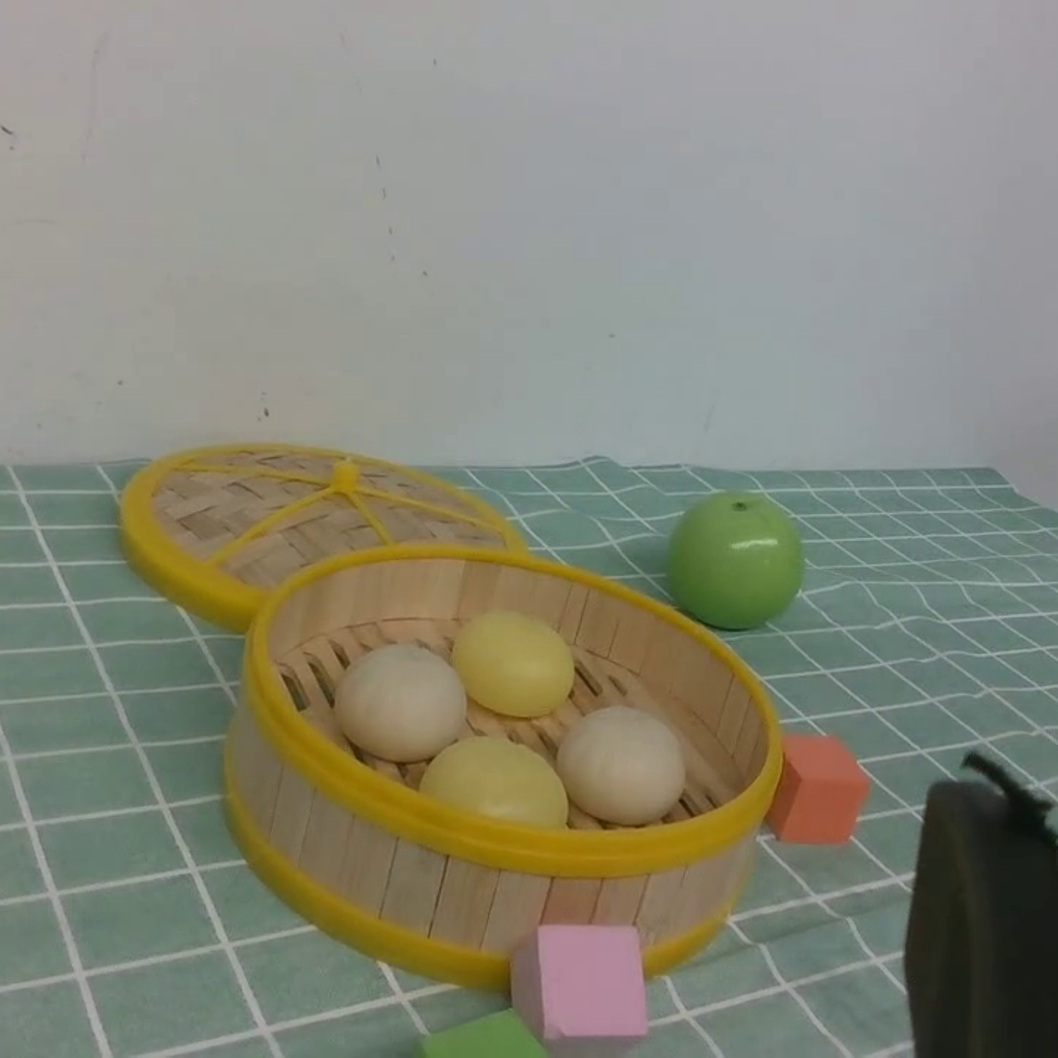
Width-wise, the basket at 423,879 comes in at 196 millimetres.
